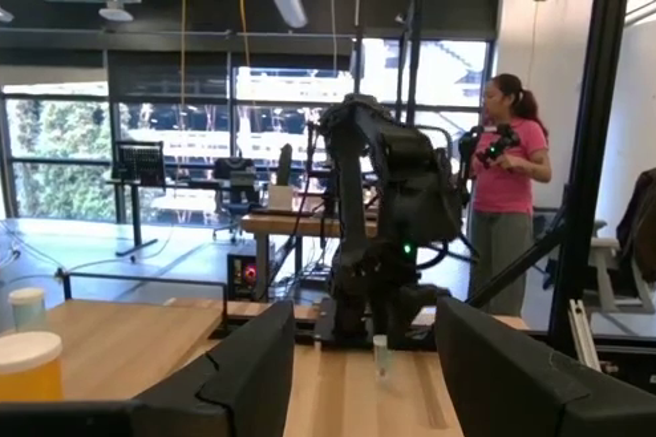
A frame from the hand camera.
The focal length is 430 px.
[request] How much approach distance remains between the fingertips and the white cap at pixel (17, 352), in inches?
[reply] 4.7 inches.
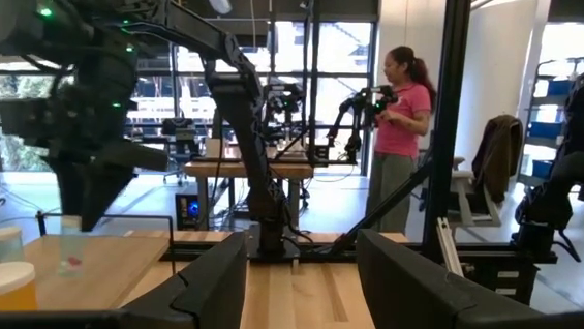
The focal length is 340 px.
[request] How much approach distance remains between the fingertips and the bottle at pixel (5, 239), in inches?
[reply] 8.3 inches.
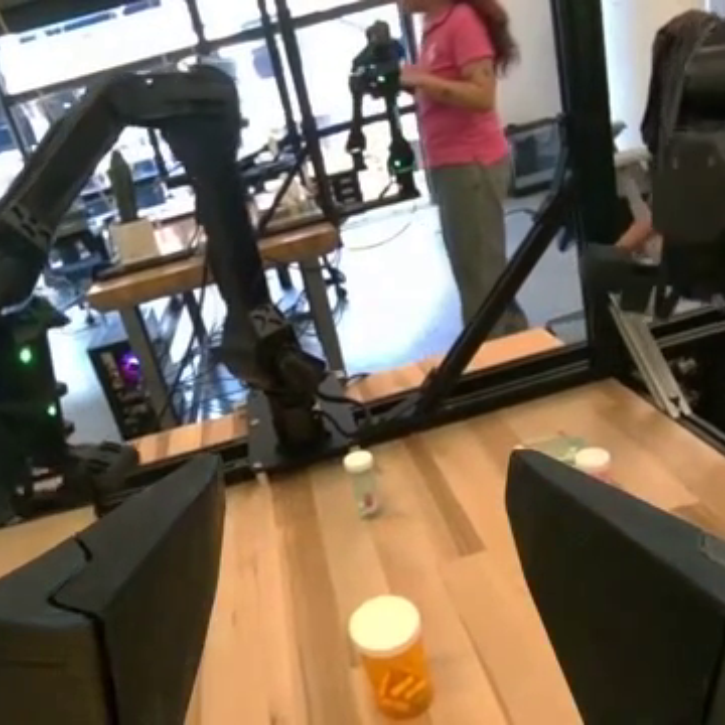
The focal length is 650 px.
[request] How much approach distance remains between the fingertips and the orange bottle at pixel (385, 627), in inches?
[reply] 9.2 inches.
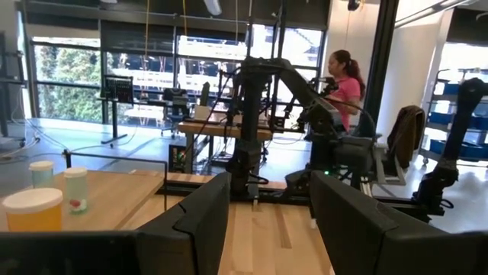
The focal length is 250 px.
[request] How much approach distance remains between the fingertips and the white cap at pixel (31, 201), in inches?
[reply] 4.1 inches.
